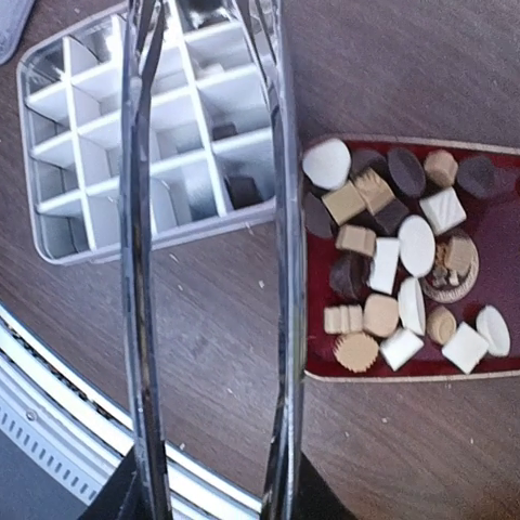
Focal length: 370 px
**Question:** alignment move for the red tray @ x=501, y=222, in mm?
**Answer:** right: 222 millimeters, then up: 23 millimeters

**Question:** What left/right and up/down correction puts the white divided box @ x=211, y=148 dead ahead of the jaws, in mm?
**Answer:** left: 1 millimeter, then up: 60 millimeters

**Question:** In the approach direction, what's the distance between the fingertips and the chocolate @ x=406, y=172, in mm?
**Answer:** 164 millimeters

**Question:** By how much should the gripper move forward to bring its tips level with the red tray, in mm?
**Answer:** 151 millimeters

**Question:** How much should the hand move up or down, in its own frame, to line up with the chocolate @ x=406, y=172, in mm?
**Answer:** up: 51 millimeters

**Question:** How far must you still advance to be level with the white divided box, in mm?
**Answer:** 166 millimeters

